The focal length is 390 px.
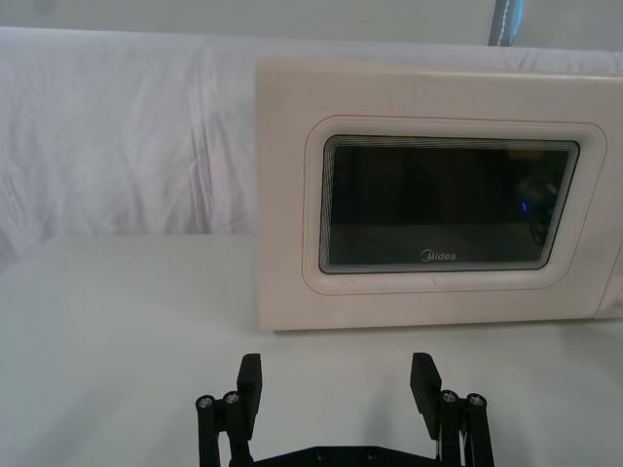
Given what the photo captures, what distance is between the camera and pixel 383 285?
1.229ft

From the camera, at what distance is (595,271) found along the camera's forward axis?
388 mm

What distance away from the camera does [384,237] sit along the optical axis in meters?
0.358

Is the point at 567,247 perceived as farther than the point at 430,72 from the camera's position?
Yes

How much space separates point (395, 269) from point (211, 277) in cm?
25.0

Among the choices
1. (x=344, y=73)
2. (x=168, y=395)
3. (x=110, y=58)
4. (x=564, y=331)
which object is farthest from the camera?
(x=110, y=58)

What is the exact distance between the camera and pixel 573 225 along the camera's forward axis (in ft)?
1.195

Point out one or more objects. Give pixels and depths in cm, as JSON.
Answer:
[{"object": "white cloth backdrop", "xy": [116, 136], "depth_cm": 62.8}]

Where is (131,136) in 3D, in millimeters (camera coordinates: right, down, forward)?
(-299, -161, 630)

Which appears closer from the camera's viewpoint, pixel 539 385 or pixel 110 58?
pixel 539 385

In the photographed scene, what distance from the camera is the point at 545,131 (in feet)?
1.069

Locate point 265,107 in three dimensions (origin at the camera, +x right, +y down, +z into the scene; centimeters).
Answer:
(-3.7, -9.6, 29.1)

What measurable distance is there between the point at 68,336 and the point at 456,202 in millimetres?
403

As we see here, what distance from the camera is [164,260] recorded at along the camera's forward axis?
54.6 cm

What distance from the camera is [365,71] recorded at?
0.292 m

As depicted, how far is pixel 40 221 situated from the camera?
66.6 centimetres

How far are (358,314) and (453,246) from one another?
0.372ft

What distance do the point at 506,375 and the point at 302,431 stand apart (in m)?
0.195
